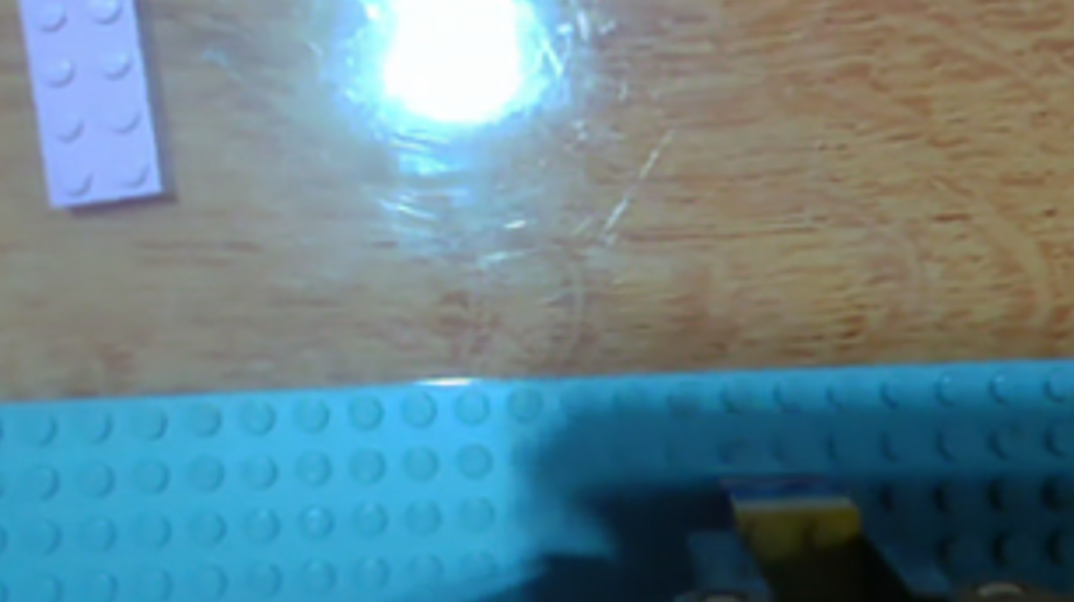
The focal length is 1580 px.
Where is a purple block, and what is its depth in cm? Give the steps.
Position in the image: (78, 19)
Opposite edges: (37, 100), (144, 84)
Apparent size = √((144 - 37)² + (100 - 84)²) = 108 px
Actual size ≈ 1.6 cm
Depth = focal length × actual size / apparent size = 1580 × 1.6 / 108 = 23.4 cm
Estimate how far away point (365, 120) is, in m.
0.24
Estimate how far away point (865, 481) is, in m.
0.23
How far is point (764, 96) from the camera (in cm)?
24.0
